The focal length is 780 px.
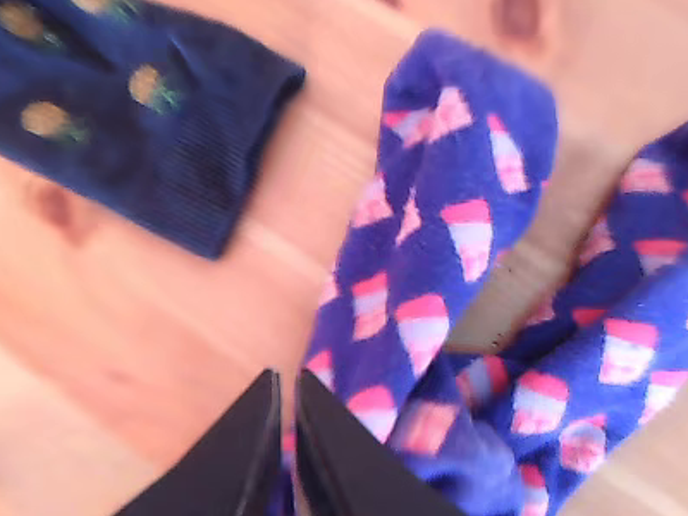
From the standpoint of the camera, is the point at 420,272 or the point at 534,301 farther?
the point at 534,301

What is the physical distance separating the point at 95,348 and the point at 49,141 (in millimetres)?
78

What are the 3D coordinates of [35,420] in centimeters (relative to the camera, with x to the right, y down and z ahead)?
(-11.3, 6.0, 28.0)

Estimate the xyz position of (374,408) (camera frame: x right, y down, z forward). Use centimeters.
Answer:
(0.8, 4.0, 21.0)

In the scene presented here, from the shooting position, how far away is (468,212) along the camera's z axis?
0.216m

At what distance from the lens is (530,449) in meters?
0.247

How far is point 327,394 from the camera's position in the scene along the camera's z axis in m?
0.119

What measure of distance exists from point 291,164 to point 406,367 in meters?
0.103

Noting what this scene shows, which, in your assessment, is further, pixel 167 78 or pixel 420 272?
pixel 167 78

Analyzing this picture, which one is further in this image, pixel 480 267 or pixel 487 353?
pixel 487 353

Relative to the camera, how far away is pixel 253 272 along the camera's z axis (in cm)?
28.0

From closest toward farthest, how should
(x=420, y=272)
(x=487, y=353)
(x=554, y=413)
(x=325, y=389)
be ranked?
(x=325, y=389) < (x=420, y=272) < (x=554, y=413) < (x=487, y=353)

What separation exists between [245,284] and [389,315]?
7.9cm

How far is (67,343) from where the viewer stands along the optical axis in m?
0.282

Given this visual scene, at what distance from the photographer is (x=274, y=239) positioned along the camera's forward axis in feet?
0.922

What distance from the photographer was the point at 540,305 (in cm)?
27.1

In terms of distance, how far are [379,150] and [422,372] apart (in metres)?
0.081

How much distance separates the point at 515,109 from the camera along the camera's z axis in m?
0.229

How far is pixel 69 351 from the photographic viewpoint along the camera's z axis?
11.10 inches

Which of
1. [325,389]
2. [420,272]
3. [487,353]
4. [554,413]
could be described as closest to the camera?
[325,389]

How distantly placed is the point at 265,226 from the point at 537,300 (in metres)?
0.098

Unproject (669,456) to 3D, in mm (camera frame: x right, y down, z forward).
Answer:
(104, 64, 264)

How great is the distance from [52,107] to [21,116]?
0.040 ft
